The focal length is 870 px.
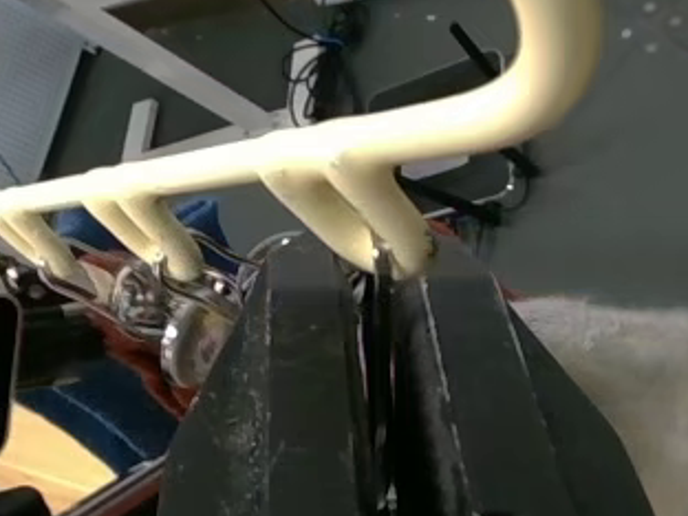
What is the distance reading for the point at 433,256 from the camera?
8.5 centimetres

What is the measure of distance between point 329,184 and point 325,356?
1.8 centimetres

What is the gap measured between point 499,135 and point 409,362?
22 mm

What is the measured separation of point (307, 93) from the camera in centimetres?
138.8

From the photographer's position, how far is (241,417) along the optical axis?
0.068m

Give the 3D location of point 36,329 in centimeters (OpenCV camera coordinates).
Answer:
(-7.1, 1.7, 19.8)

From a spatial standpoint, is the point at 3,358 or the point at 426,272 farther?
the point at 3,358

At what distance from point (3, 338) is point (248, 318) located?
0.454 ft

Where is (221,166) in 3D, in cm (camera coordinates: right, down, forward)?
(-1.3, -1.0, 8.9)

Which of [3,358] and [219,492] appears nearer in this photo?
[219,492]

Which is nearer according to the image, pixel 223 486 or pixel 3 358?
pixel 223 486

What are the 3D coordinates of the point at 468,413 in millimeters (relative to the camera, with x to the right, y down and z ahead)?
(9, 12, 68)

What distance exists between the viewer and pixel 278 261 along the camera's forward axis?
85 millimetres

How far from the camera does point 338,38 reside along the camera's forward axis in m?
1.394

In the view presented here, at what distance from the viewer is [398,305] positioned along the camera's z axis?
0.271 feet

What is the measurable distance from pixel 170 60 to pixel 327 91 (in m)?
0.266

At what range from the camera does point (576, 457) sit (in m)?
0.067

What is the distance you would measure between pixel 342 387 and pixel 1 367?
0.153m

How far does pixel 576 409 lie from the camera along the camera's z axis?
0.230ft

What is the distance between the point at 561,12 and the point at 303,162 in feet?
0.089

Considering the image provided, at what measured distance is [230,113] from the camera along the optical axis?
4.438 feet
